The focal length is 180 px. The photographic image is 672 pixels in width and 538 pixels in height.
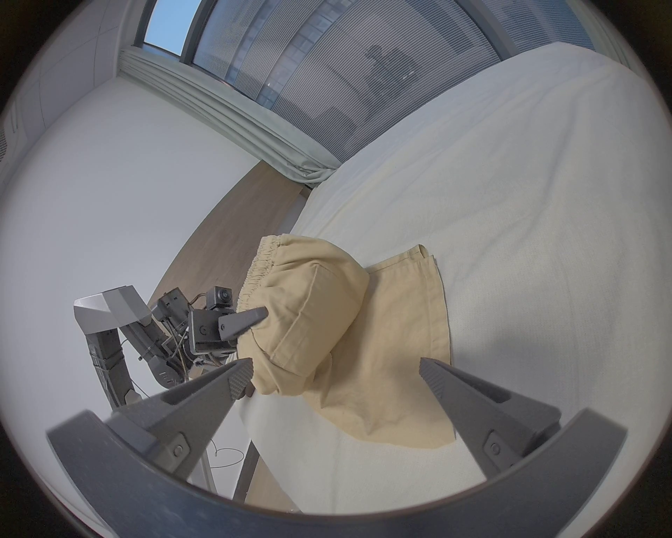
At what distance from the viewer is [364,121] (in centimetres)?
96.5

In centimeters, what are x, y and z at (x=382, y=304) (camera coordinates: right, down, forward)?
(7.2, 5.3, 27.0)

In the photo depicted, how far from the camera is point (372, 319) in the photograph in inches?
10.51

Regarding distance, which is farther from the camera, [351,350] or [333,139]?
[333,139]

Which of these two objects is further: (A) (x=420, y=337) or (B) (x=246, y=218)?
(B) (x=246, y=218)

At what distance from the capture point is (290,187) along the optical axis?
1.272 metres

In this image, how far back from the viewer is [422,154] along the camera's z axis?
1.352 feet

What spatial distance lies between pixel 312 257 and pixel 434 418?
0.214 metres

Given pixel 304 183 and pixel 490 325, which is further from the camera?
pixel 304 183

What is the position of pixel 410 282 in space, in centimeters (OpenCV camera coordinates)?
(10.9, 1.8, 25.1)

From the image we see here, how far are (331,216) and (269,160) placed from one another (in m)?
0.880

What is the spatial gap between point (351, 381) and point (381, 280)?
0.533 ft

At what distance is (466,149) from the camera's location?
0.939 feet

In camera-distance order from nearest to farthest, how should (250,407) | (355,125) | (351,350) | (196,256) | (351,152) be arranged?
(351,350) < (250,407) < (196,256) < (355,125) < (351,152)

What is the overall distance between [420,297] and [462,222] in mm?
127

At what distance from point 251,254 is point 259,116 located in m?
0.927

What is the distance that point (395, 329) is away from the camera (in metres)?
0.233

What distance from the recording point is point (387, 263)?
0.984ft

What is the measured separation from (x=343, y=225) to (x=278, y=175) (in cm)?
98.9

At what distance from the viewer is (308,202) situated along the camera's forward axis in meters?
1.200

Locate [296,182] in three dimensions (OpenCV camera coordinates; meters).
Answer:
(-0.301, -0.674, 1.313)

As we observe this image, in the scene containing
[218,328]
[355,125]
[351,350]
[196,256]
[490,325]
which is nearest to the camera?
[490,325]

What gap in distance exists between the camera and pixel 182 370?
21.2cm
